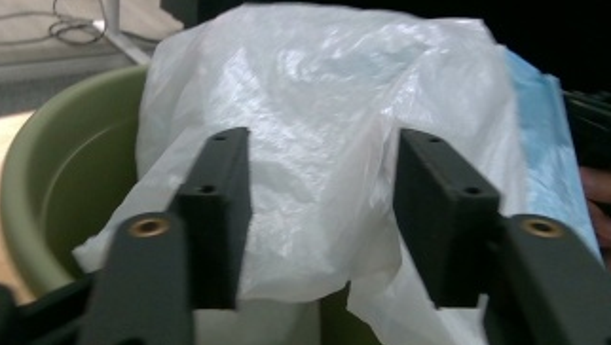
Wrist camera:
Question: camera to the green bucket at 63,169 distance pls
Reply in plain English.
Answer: Depth: 0.201 meters.

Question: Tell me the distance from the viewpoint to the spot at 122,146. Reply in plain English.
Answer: I'd estimate 0.249 meters.

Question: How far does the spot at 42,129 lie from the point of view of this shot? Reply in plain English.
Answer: Somewhere near 0.177 meters.

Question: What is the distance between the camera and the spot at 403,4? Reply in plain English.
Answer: Estimated at 1.293 meters.

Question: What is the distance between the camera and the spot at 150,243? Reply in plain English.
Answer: Approximately 0.075 meters.

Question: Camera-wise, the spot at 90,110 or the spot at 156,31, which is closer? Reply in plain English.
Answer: The spot at 90,110 is nearer.

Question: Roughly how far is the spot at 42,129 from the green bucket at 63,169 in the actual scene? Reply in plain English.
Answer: I'd say 0.030 meters.

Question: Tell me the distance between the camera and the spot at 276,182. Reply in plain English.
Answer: Its depth is about 0.154 meters.

